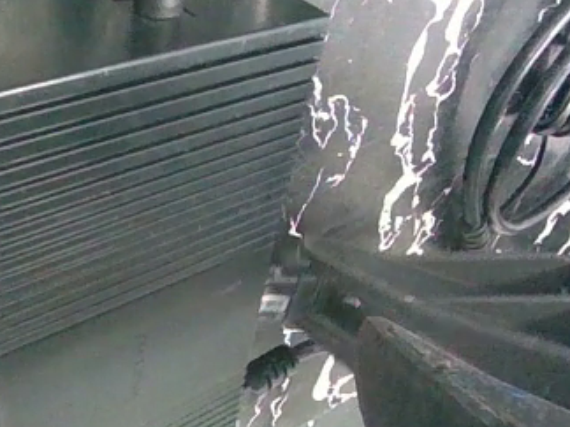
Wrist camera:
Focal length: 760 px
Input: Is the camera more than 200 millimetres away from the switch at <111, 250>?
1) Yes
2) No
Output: 2
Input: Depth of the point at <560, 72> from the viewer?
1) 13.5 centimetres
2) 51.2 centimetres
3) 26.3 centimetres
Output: 3
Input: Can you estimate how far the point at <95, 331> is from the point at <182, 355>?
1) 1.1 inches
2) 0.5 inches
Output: 1
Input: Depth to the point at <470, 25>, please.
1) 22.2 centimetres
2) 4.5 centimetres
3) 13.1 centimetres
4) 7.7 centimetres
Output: 1
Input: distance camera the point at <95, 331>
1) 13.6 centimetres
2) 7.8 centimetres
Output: 1
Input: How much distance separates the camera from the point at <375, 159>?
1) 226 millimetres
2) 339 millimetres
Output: 1
